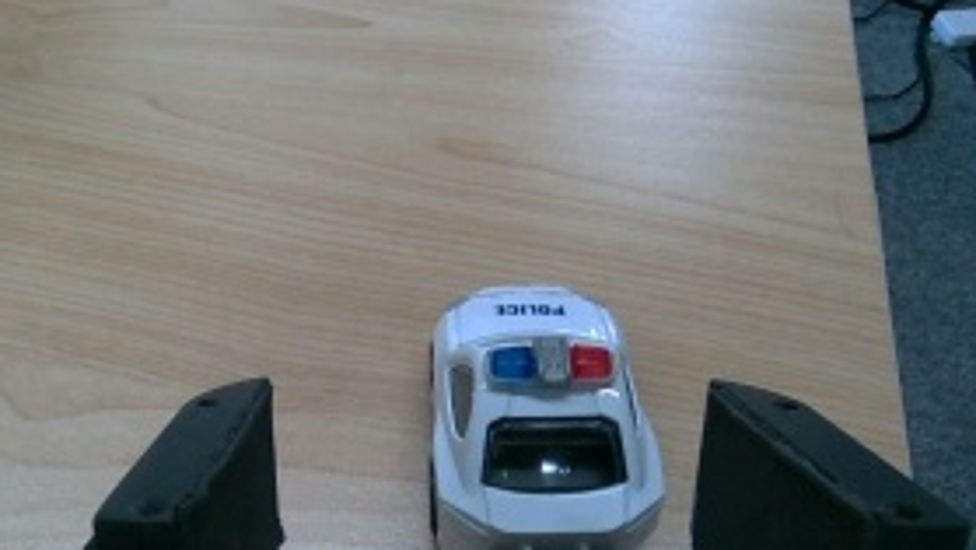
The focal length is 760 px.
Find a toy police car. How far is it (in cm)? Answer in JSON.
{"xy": [540, 443], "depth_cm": 13.0}
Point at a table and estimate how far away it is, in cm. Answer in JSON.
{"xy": [120, 236], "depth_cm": 19.9}
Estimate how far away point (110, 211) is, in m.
0.20
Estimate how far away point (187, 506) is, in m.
0.07
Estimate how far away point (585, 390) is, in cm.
12.7
